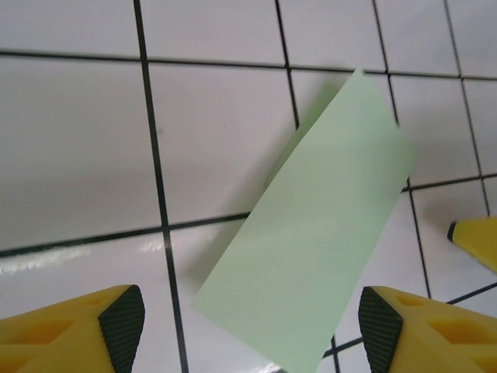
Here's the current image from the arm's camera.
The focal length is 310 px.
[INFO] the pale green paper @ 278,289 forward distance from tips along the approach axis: 79 millimetres
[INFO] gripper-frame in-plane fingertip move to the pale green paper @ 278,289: right by 18 millimetres and down by 74 millimetres
